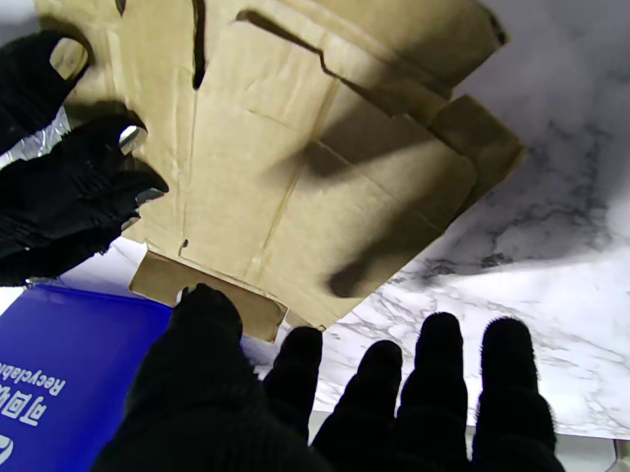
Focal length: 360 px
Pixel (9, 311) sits 34.6 centimeters from the camera.
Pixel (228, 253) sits 18.4 centimeters from the camera.
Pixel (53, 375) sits 28.4 centimeters from the camera.
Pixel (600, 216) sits 12.6 centimeters from the camera.
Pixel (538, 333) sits 19.9 centimeters from the camera.
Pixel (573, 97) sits 9.9 centimeters from the camera.
